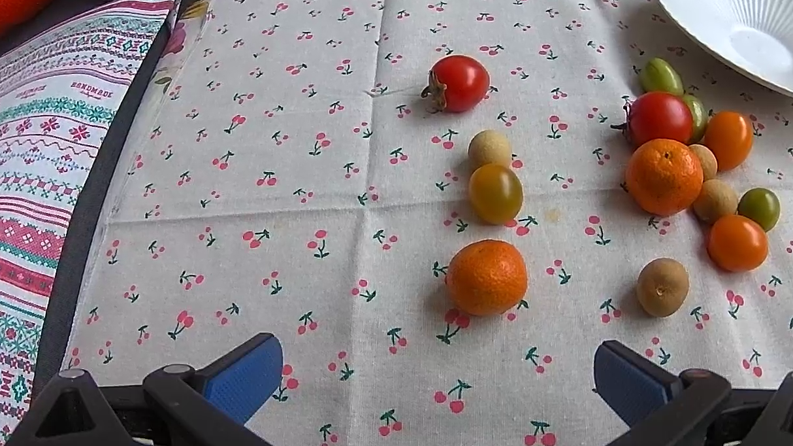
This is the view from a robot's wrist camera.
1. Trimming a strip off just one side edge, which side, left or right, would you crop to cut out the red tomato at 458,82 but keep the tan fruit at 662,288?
left
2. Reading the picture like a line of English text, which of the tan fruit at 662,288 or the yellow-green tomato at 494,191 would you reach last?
the tan fruit
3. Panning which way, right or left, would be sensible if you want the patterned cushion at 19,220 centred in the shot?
left
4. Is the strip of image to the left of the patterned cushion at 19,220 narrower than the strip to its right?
yes
